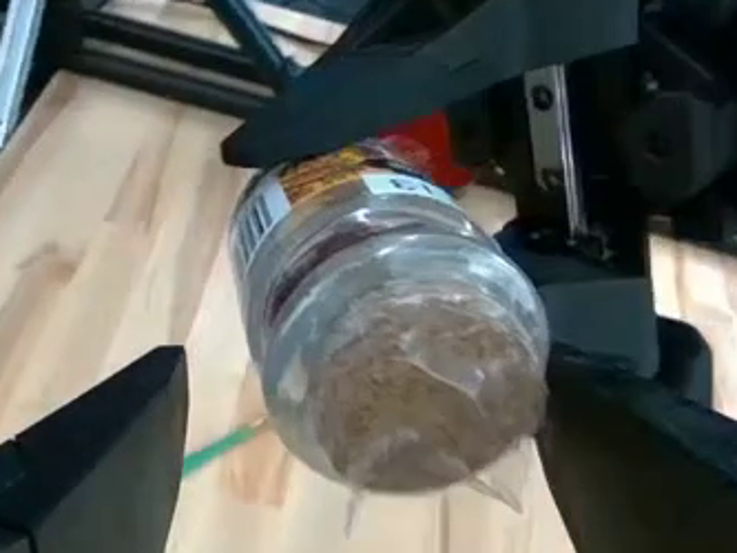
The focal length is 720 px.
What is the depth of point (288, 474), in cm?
44.5
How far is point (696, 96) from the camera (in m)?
0.143
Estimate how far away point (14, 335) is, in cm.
46.5
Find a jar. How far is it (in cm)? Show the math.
Position in the image: (388, 301)
Endpoints: (252, 357), (527, 280)
Size in pixels = sqrt((527 - 252)**2 + (357 - 280)**2) = 286 px
Real size ~ 3.9 cm
Depth = focal length * real size / size in pixels = 720 * 3.9 / 286 = 9.8 cm
